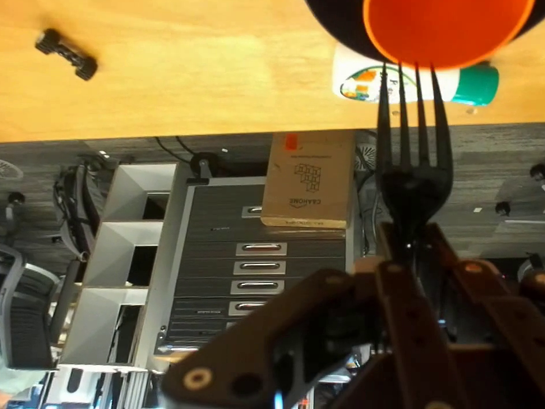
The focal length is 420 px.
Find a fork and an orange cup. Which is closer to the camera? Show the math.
Fork: pixel (413, 184), depth ≈ 15.6 cm
Orange cup: pixel (444, 29), depth ≈ 23.6 cm
Depths: 15.6 < 23.6
Closer: fork
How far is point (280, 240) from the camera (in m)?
1.68
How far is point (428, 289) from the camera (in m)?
0.15
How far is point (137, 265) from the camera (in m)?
2.23
